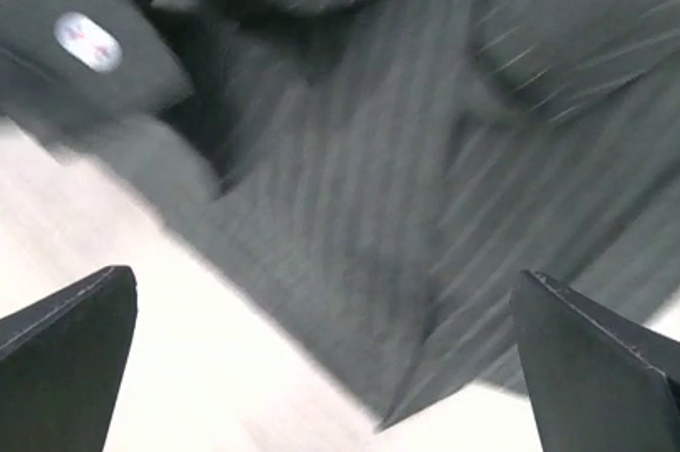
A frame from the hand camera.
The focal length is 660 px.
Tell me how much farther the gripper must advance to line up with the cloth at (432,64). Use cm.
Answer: Around 16.1 centimetres to go.
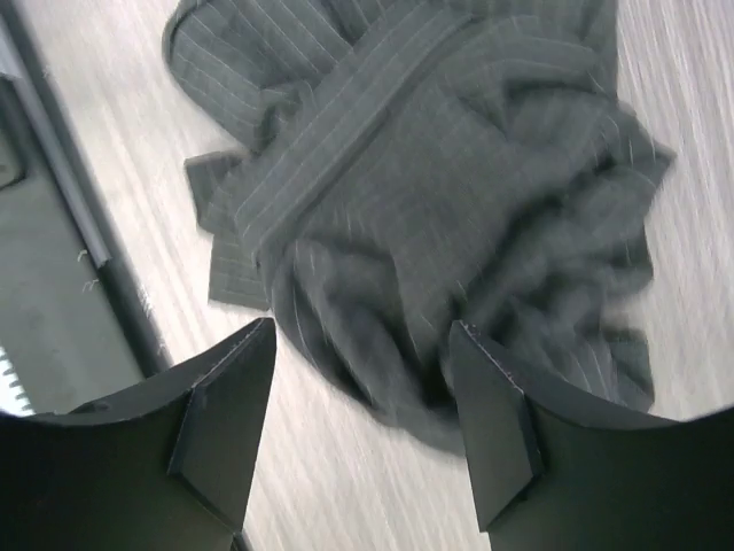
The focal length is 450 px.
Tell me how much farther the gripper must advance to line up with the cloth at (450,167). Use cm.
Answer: Around 10.4 centimetres to go.
